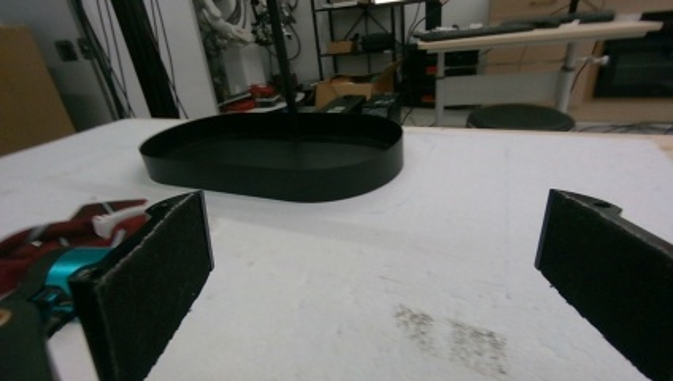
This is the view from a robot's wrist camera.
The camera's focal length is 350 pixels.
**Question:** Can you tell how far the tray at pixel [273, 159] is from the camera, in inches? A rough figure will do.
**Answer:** Close to 15 in.

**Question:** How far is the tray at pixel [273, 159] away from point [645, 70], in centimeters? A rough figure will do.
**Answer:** approx 256 cm

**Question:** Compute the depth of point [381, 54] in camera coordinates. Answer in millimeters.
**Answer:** 3108 mm.

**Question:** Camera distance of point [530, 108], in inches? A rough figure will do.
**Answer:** 46 in, roughly.

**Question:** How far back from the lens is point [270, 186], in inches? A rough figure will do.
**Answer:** It's about 12 in away.

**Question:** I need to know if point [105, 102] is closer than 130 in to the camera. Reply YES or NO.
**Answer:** YES.

